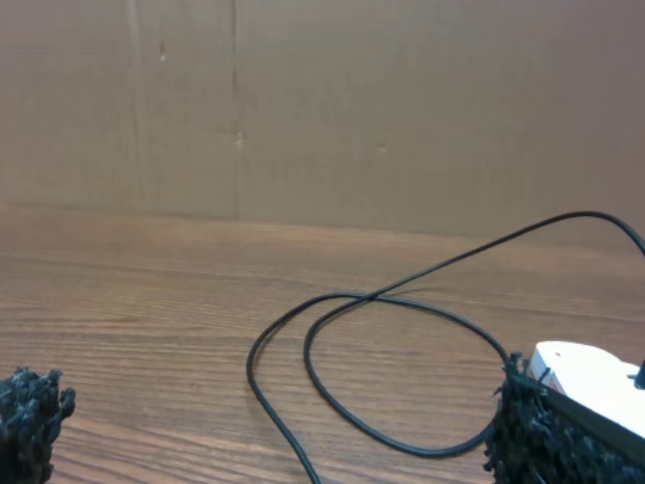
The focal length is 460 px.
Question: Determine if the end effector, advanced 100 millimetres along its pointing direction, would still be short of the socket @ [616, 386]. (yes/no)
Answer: yes

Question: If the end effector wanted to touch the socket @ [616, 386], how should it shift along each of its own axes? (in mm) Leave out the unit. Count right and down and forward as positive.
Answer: [208, 135, 145]

